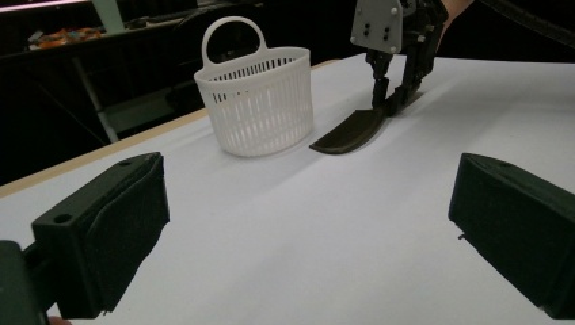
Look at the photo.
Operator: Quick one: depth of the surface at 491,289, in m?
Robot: ~0.173 metres
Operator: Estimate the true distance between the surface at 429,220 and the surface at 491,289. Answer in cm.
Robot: ~6.3 centimetres
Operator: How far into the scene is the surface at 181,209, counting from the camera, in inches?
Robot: ~10.9 inches
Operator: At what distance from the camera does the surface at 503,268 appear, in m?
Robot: ~0.074 metres
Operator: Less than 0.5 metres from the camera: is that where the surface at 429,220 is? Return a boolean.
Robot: true
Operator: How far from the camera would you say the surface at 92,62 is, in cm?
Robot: ~139.9 centimetres
